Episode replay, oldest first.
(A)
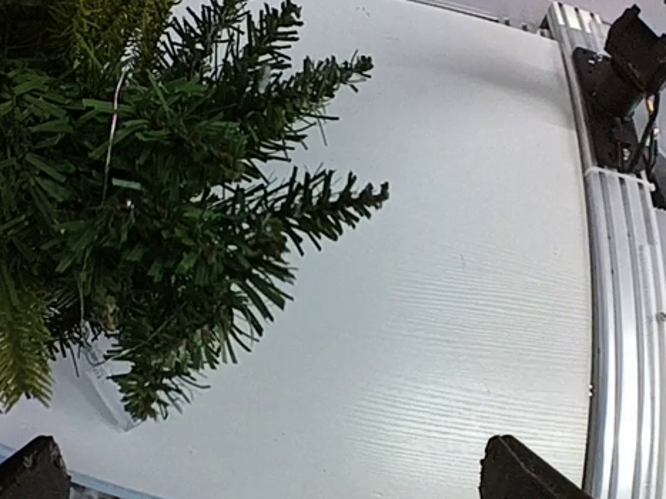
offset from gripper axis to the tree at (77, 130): left 2.1 inches, up 2.3 inches
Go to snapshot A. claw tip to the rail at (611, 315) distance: 17.7 inches
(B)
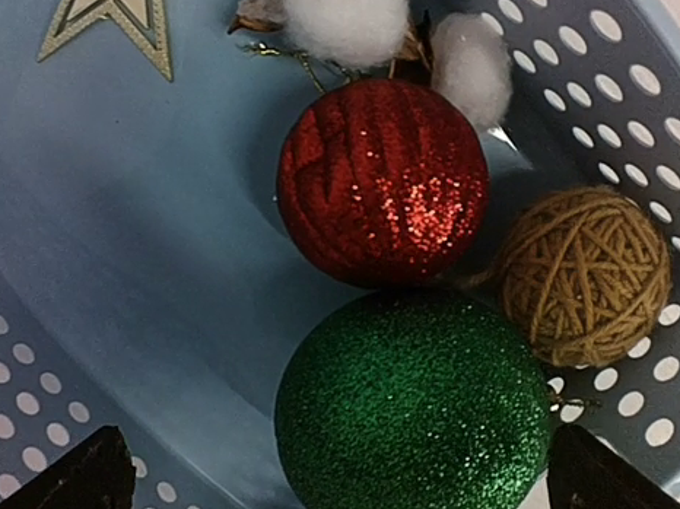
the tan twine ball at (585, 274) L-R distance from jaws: right 2.5 inches
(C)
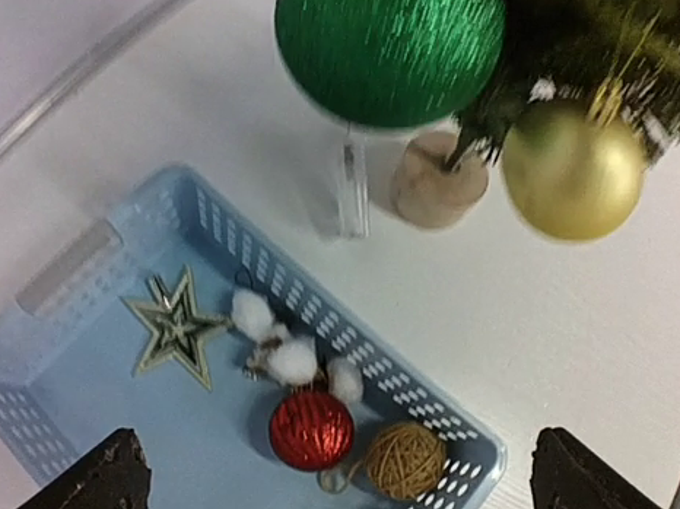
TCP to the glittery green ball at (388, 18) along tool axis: 3.2 inches
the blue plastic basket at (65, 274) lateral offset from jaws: left 7.0 inches
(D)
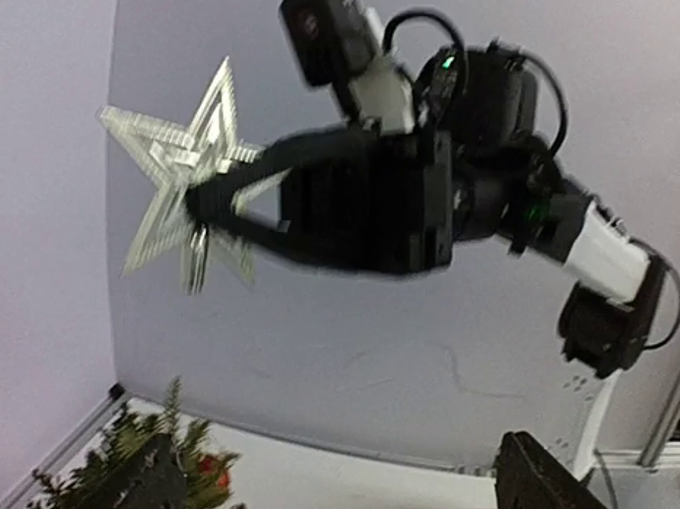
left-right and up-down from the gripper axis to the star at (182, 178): left 2.7 inches, up 0.4 inches
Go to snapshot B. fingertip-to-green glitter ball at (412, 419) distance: 0.7 inches
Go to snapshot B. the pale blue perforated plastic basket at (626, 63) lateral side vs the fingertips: right
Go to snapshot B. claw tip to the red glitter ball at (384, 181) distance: 2.5 inches
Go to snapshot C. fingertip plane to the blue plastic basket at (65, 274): 6.8 inches
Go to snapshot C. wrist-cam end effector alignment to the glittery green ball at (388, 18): right 0.5 inches, up 3.1 inches
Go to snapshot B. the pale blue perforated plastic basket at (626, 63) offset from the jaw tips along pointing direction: 1.5 inches
